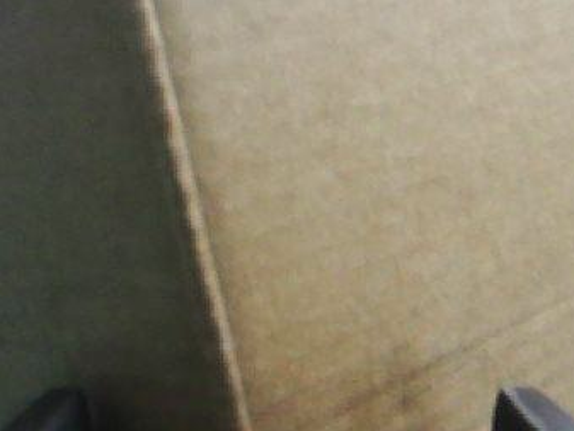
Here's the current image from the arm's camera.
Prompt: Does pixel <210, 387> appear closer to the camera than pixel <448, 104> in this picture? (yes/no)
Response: yes

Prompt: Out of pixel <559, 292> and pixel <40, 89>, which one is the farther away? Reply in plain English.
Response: Pixel <559, 292> is the farther one.

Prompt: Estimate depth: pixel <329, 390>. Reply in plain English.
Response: Roughly 5 in from the viewpoint.

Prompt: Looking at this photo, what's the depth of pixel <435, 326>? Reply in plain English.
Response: About 5 in from the camera.

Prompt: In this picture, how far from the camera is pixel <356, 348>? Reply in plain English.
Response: 5 in or so.

